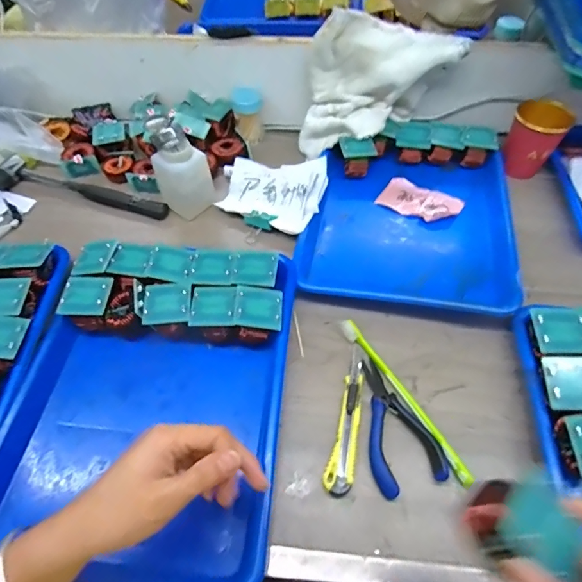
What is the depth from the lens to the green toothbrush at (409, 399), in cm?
39.8
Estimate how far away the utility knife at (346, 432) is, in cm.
39.0
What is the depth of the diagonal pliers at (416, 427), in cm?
38.3
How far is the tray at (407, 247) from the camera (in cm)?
52.4
